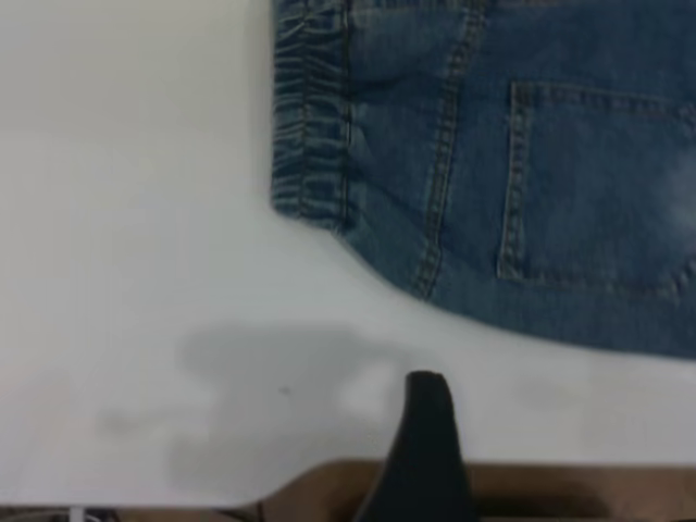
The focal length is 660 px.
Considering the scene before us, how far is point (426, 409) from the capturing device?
0.353 ft

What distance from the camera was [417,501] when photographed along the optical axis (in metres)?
0.083

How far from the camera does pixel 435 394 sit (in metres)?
0.114

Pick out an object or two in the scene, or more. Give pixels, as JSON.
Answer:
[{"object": "waistband", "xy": [310, 120]}]
